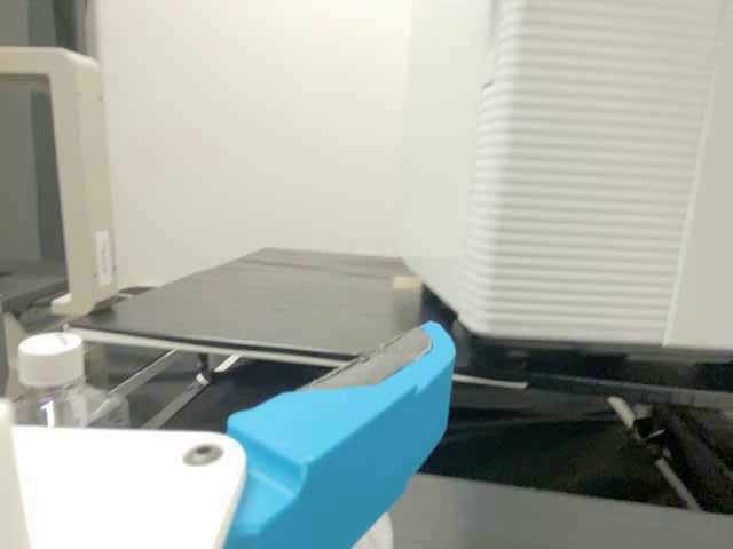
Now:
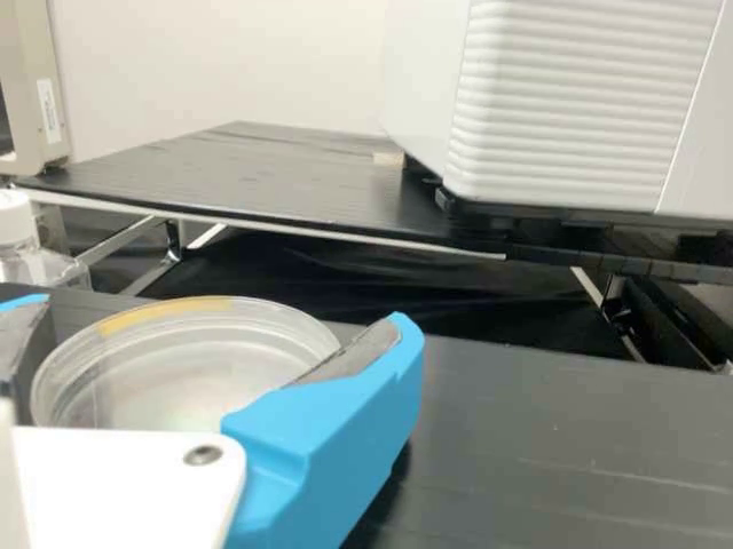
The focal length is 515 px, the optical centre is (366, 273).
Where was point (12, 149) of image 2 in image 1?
[67, 291]
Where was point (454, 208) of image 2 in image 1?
[471, 341]
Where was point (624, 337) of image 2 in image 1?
[659, 462]
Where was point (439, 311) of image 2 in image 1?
[465, 434]
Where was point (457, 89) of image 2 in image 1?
[467, 237]
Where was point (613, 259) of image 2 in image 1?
[632, 387]
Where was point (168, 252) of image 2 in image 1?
[198, 375]
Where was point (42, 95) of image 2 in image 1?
[100, 244]
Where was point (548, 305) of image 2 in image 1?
[577, 426]
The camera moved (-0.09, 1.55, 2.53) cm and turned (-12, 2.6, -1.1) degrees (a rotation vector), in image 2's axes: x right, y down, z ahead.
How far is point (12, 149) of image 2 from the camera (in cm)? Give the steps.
Match in image 1: (67, 291)
Lens distortion: small
With the camera's turn undone = (67, 291) rotated by (12, -2.6, 1.1) degrees = (30, 175)
Shift in y = 175 − 149 = 26 px
Pixels from centre = 175 − 273 = -98 px
Depth = (focal length × move down − pixels from centre × move ahead) / shift = (515 × 1.55 − (-98) × 2.53) / 26 = (798.25 − (-247.94)) / 26 = 1046.19 / 26 = 40.2 cm
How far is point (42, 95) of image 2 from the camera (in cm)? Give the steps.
Match in image 1: (100, 244)
Lens distortion: small
With the camera's turn undone = (100, 244) rotated by (12, -2.6, 1.1) degrees = (61, 125)
Shift in y = 125 − 95 = 30 px
Pixels from centre = 125 − 273 = -148 px
Depth = (focal length × move down − pixels from centre × move ahead) / shift = (515 × 1.55 − (-148) × 2.53) / 30 = (798.25 − (-374.44)) / 30 = 1172.69 / 30 = 39.1 cm
